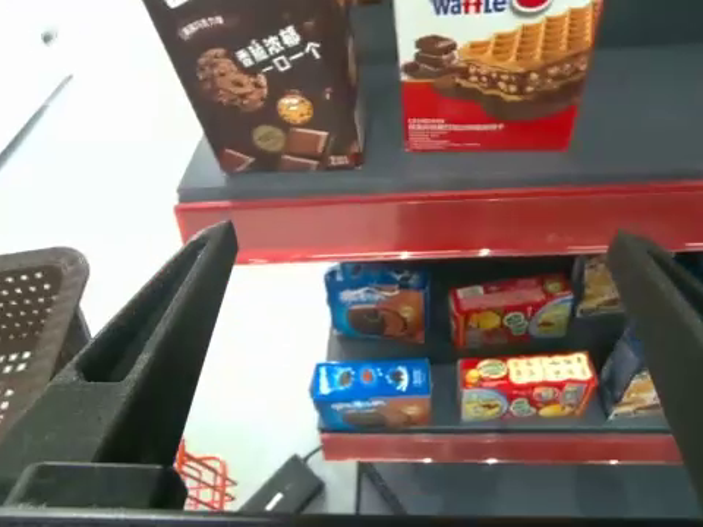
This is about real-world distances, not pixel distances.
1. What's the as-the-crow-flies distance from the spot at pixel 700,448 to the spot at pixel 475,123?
Around 200 millimetres, point to point.
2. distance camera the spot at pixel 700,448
The camera is 84 millimetres from the spot at pixel 700,448.
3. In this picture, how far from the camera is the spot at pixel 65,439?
72 millimetres.
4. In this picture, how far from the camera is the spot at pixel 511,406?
It's roughly 529 millimetres from the lens.
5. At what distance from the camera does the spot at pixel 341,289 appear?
It's 588 millimetres away.
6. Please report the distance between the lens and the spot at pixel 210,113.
Looks like 250 millimetres.
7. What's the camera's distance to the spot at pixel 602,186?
Close to 244 millimetres.
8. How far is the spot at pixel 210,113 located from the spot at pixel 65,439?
207 millimetres
